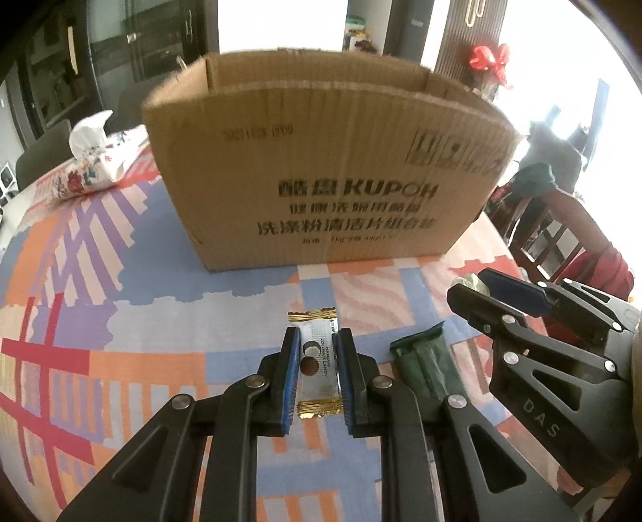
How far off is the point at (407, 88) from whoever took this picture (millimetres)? Roughly 194 millimetres
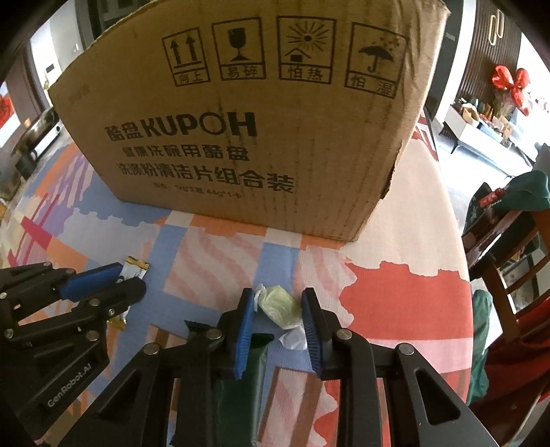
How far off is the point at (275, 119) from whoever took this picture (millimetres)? Roughly 72 millimetres
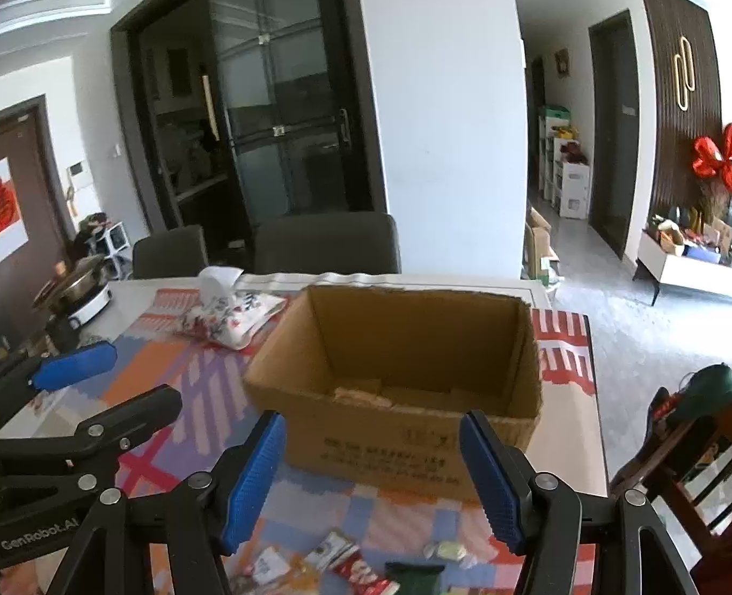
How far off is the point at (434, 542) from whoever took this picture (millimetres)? Roughly 237 millimetres
